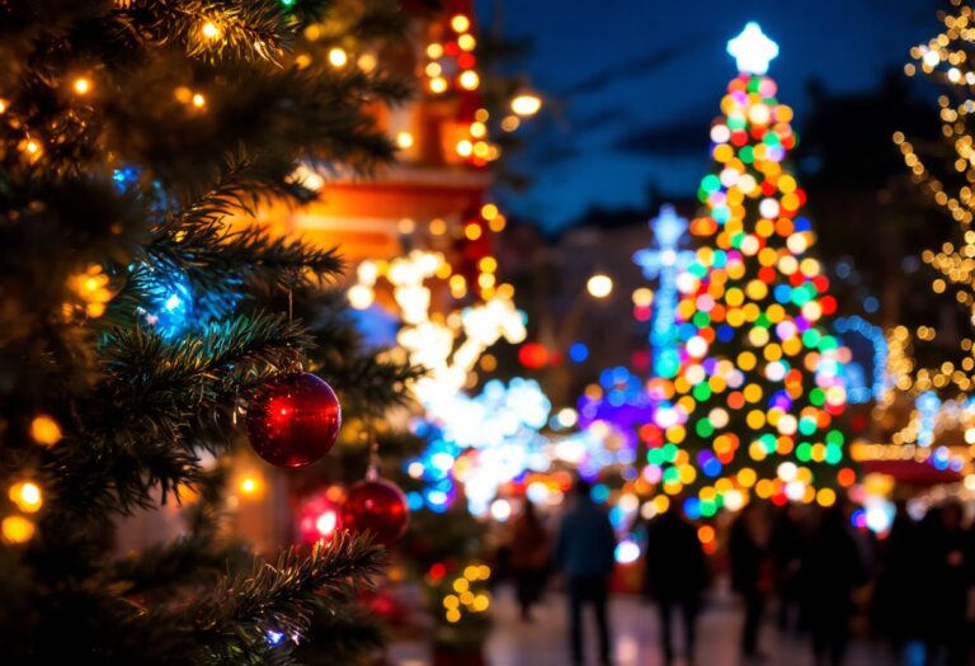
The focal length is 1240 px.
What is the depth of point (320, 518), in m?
7.629
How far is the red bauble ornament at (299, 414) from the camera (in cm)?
300.8
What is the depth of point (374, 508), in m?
4.316
